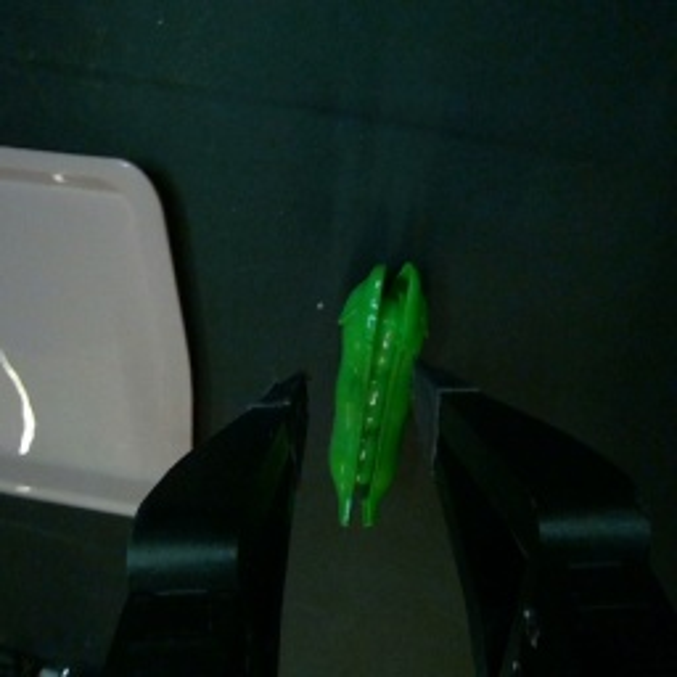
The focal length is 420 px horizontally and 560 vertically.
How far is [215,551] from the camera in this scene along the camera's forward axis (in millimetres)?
70

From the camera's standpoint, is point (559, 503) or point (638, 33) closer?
point (559, 503)

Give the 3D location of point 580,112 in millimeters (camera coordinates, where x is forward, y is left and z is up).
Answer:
(153, -89, 63)

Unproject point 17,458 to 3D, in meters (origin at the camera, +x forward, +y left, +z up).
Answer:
(0.242, 0.191, -0.054)

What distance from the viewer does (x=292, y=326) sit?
19.9cm

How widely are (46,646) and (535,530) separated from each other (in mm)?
367

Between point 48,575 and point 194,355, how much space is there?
180mm

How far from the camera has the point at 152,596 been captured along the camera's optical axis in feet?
0.231

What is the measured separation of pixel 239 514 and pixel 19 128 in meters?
0.207

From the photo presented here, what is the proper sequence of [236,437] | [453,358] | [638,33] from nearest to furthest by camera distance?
[236,437]
[638,33]
[453,358]

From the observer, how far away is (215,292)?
20.1cm

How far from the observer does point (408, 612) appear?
0.234 metres

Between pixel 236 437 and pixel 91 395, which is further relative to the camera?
pixel 91 395

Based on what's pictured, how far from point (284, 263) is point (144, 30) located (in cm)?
9.4

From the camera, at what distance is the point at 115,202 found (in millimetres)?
183

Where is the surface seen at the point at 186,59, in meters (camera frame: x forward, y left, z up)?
(0.176, 0.066, 0.089)

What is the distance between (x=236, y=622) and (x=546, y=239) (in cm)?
15.6

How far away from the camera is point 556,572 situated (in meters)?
0.071

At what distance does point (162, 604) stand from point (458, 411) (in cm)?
7.2

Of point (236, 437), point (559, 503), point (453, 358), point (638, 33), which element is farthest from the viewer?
point (453, 358)

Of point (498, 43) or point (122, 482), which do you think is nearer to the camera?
point (498, 43)

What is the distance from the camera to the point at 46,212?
19.4 cm

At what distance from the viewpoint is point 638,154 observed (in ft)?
0.501
